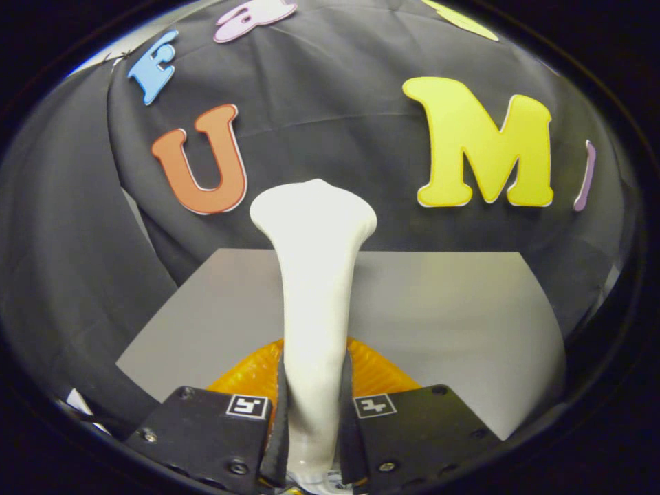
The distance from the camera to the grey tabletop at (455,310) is 18.7 cm.
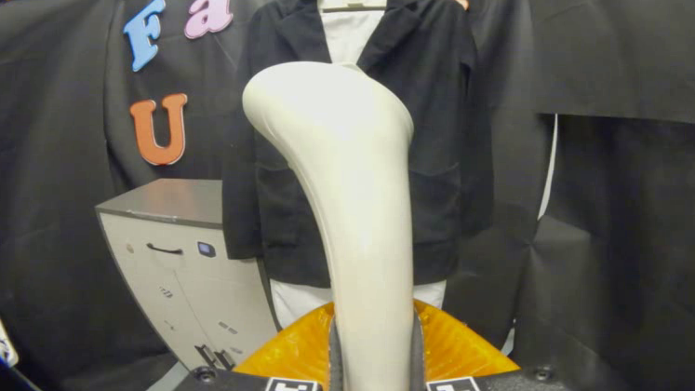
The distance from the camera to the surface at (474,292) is 103.3 cm.
